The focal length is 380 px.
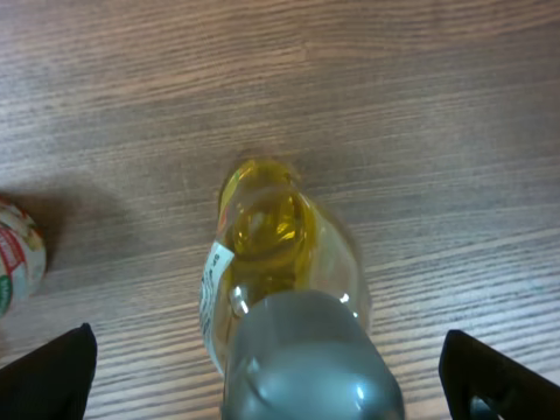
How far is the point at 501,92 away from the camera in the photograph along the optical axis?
0.717ft

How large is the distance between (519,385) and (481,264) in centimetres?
19.4

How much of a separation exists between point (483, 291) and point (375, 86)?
0.487 ft

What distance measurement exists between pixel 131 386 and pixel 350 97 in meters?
0.221

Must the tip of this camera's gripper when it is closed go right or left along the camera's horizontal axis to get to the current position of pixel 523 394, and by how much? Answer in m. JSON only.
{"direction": "right", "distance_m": 0.046}

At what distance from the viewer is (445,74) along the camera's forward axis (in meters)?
0.213

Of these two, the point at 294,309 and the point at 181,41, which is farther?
the point at 181,41

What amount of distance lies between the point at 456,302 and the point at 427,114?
4.79 inches

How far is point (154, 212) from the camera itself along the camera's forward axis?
21.3 cm

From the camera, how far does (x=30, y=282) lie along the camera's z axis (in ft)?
0.634

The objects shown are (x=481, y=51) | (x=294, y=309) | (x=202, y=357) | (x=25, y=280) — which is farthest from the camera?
(x=202, y=357)

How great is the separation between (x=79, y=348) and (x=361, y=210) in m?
0.171

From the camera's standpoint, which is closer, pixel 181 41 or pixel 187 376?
pixel 181 41

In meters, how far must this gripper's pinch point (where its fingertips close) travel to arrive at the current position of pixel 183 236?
0.135

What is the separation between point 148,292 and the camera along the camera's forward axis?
0.223 meters

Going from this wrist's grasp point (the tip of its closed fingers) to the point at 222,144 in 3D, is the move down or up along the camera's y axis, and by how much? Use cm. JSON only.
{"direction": "up", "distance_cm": 7.1}

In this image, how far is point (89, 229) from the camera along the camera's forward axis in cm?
21.1

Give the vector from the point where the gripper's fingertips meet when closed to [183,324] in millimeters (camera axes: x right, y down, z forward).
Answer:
(-56, 36, 136)

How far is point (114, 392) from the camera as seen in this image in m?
0.236

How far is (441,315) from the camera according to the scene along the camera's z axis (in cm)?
24.8

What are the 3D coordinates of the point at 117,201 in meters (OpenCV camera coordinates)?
(-0.092, -0.005, 0.209)

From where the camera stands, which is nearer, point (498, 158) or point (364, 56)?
point (364, 56)

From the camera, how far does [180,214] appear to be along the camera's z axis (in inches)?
8.46

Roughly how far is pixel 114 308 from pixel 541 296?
27.3 centimetres

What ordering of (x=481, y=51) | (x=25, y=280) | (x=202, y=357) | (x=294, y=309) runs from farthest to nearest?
1. (x=202, y=357)
2. (x=481, y=51)
3. (x=25, y=280)
4. (x=294, y=309)

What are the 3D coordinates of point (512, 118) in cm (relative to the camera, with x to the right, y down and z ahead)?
(13.5, -5.3, 22.3)

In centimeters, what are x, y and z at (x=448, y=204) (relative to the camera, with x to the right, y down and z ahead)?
(10.2, -0.3, 23.1)
